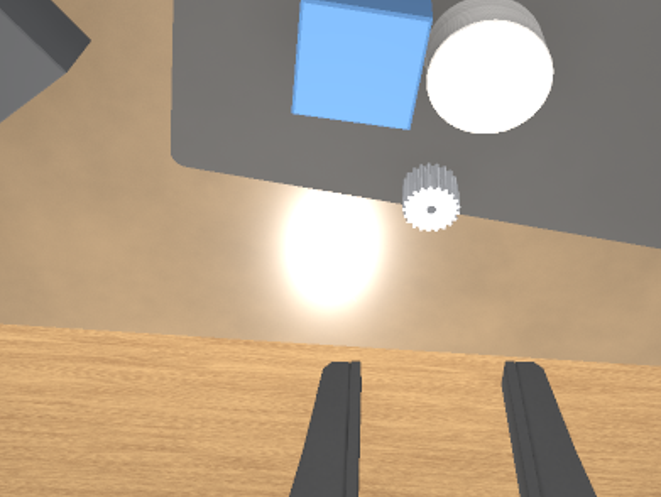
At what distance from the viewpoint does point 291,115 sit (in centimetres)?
37.3

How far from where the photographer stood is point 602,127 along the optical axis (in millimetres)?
363

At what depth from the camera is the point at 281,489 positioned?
2079 mm

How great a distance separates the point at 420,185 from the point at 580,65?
0.101m

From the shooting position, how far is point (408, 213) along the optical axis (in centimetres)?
38.2

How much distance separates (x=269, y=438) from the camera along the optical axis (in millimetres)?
1917

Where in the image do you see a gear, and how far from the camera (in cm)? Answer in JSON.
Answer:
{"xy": [430, 196], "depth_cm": 37.4}

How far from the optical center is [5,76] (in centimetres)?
33.2

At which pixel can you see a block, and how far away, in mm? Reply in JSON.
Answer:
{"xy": [360, 43], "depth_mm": 287}

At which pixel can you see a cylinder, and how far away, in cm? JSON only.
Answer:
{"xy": [487, 65], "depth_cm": 31.4}

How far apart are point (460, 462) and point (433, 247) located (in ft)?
5.404

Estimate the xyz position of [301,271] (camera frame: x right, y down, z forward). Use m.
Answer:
(-0.017, 0.014, 0.447)

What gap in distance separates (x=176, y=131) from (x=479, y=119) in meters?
0.161

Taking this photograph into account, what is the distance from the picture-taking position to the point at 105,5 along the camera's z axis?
34.2 centimetres

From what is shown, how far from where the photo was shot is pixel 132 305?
477 mm

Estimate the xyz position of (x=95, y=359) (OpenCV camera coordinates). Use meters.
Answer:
(-0.553, 0.261, 1.745)

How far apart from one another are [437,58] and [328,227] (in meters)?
0.139
